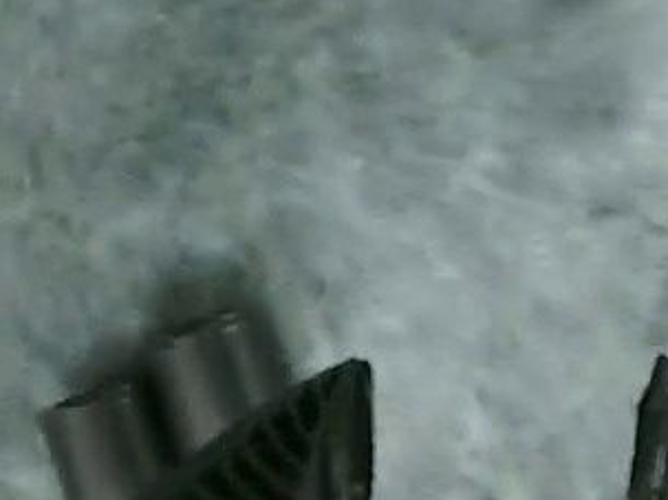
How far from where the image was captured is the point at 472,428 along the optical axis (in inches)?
6.59

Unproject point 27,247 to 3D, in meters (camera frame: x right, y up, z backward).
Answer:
(-0.048, 0.001, -0.164)

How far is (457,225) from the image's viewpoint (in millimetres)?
166

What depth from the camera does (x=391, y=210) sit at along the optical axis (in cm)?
16.5

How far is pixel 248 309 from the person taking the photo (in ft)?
0.544

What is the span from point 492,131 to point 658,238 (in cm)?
3.4

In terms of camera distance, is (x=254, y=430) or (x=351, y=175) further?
(x=351, y=175)

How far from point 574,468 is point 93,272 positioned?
0.086 meters

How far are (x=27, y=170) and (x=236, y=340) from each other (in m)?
0.043

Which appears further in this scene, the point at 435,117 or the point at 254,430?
the point at 435,117

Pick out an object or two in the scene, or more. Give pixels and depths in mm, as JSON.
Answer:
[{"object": "black sleeve", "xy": [212, 375], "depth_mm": 156}]

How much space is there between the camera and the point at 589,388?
168 millimetres

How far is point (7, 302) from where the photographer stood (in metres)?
0.165

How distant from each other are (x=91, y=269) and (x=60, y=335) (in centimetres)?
1.2

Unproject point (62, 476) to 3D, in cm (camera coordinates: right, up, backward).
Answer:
(-4.0, -3.4, -15.8)

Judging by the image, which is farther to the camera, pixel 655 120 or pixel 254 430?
pixel 655 120

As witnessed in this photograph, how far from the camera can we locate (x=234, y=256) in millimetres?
165

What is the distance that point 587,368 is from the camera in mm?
167
